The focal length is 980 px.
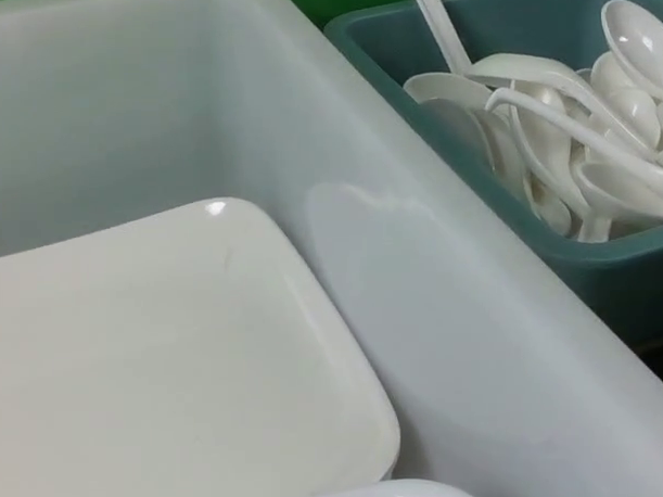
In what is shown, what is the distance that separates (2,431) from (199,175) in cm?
19.9

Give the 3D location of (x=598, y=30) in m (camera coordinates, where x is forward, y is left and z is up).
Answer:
(0.673, -0.186, 0.152)

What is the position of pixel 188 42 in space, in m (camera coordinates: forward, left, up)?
(0.543, 0.077, 0.112)

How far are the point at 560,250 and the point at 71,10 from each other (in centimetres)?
27.9

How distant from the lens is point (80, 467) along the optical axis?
16.71 inches

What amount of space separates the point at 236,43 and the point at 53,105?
0.330ft

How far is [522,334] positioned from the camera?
0.967 feet

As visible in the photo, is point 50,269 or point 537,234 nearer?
point 537,234

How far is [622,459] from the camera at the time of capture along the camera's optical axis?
0.254m

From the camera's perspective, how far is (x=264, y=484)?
1.335 ft

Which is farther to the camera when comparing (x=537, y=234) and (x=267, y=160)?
(x=267, y=160)

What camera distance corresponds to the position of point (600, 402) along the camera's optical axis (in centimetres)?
26.2

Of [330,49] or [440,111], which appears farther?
[440,111]

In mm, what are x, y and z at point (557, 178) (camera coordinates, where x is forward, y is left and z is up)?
(500, -117, 36)

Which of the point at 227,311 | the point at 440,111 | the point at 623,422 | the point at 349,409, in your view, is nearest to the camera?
the point at 623,422

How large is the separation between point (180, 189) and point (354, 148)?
206mm

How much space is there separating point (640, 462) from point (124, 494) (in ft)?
0.775

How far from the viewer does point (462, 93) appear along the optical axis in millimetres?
576

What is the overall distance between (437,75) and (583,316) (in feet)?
1.121

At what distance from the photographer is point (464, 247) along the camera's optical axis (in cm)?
32.6

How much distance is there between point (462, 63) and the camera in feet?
2.076

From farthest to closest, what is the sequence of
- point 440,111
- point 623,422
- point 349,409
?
1. point 440,111
2. point 349,409
3. point 623,422

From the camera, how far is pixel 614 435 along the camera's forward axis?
256mm
